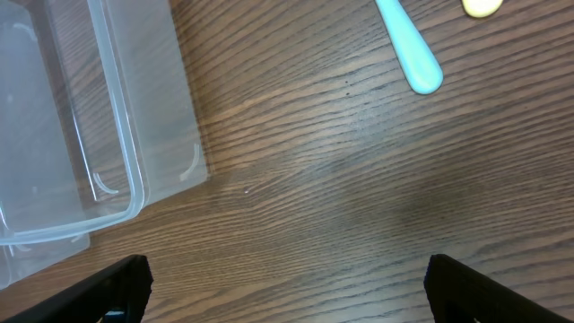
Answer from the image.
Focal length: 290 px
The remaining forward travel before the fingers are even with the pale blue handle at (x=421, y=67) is 143 mm.
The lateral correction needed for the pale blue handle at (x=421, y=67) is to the right.
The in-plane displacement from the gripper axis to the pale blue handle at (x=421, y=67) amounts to 97 mm right and 46 mm up.
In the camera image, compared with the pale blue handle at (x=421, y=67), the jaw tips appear lower.
